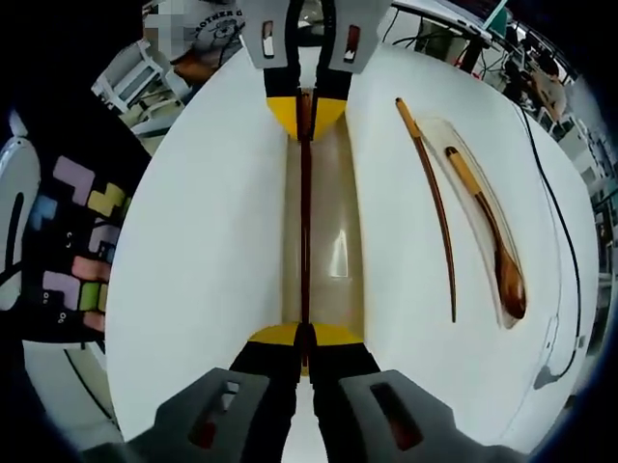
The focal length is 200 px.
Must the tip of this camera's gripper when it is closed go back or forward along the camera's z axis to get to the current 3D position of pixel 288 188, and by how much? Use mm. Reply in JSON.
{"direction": "forward", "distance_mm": 28}

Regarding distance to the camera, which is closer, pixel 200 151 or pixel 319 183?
pixel 319 183

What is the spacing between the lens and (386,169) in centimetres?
15.7

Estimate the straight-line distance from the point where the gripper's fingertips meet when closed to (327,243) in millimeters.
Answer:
49

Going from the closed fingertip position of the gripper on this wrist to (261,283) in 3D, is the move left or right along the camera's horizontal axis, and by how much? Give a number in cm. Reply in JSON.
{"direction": "left", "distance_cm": 4.4}

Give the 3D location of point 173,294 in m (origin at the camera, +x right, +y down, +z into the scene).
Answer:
(-0.114, 0.055, 0.141)

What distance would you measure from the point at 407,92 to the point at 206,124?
0.817 ft

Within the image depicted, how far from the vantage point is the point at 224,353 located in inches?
4.96

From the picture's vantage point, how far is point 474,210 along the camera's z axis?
140mm

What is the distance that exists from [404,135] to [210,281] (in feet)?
0.712

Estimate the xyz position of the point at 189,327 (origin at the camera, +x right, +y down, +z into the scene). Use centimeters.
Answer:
(-9.5, 7.9, 13.3)

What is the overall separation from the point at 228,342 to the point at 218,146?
180mm

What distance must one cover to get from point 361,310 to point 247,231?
101 mm

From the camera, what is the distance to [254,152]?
0.563ft

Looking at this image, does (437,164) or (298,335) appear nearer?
(298,335)

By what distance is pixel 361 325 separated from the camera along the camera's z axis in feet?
0.411

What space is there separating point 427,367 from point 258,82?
1.157ft

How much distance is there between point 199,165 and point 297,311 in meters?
0.162

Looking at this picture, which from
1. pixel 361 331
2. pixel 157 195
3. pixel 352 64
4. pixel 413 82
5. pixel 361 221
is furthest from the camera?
pixel 413 82

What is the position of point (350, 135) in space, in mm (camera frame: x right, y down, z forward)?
(40, -88, 169)

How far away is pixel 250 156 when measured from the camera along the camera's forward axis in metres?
0.171

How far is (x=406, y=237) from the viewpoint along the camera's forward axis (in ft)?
0.459

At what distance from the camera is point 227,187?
16.4 cm

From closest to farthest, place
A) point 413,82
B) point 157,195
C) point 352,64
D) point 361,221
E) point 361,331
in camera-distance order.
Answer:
point 352,64 → point 361,331 → point 361,221 → point 157,195 → point 413,82

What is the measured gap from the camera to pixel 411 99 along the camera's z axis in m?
0.182

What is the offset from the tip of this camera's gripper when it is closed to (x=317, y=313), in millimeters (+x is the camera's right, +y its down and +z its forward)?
(-4, 0, 1)

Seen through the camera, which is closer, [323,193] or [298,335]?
[298,335]
